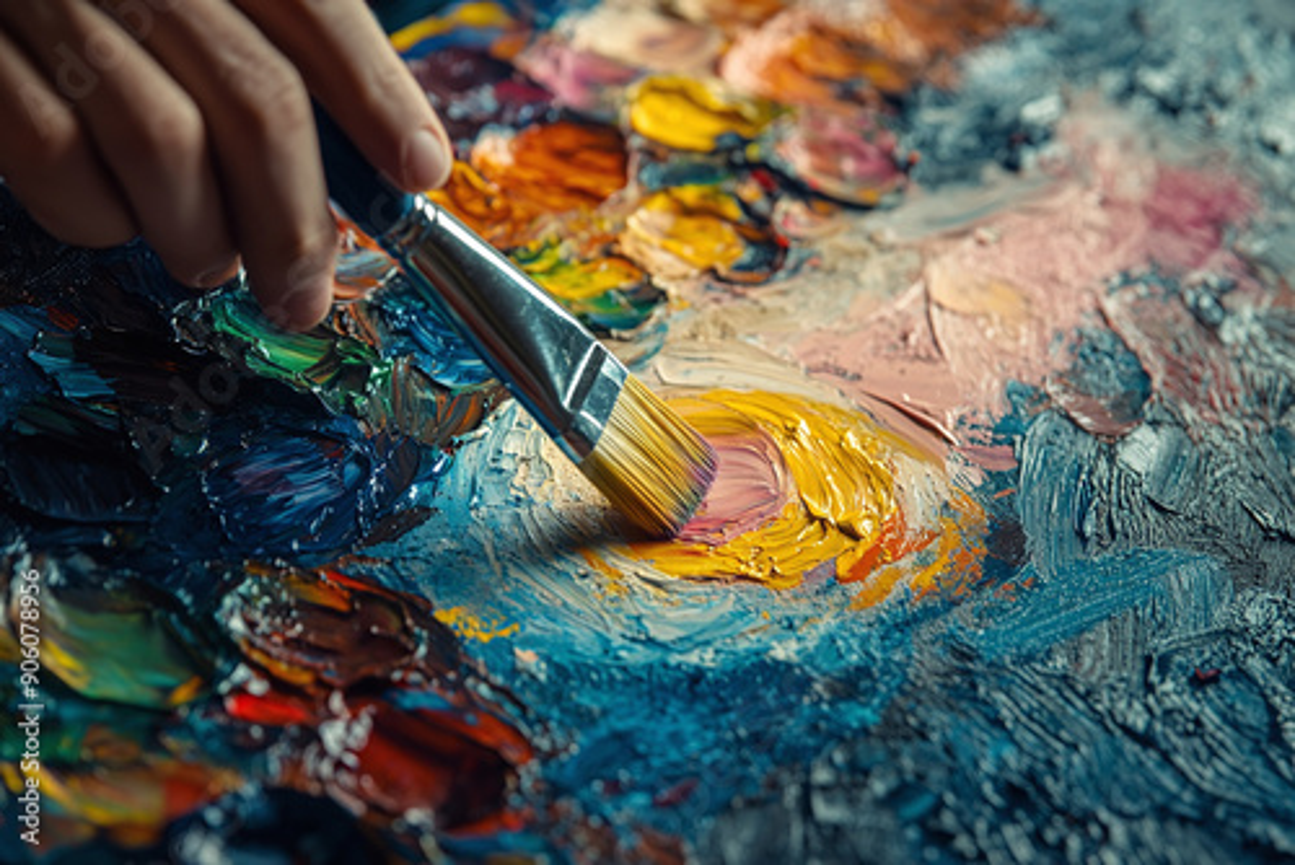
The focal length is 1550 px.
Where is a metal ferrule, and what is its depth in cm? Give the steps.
Pixel: (511, 325)
Edge pixels: (405, 216), (604, 426)
Size in pixels = √((604 - 405)² + (426 - 216)²) = 289 px
True size ≈ 5.0 cm
Distance = focal length × true size / size in pixels = 1550 × 5.0 / 289 = 26.8 cm
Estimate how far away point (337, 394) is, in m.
0.283
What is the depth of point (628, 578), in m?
0.273
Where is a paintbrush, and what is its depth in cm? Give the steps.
Pixel: (534, 345)
Edge pixels: (317, 123), (695, 511)
Size in pixels = √((695 - 317)² + (511 - 123)²) = 542 px
True size ≈ 9.5 cm
Distance = focal length × true size / size in pixels = 1550 × 9.5 / 542 = 27.2 cm
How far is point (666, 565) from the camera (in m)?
0.276
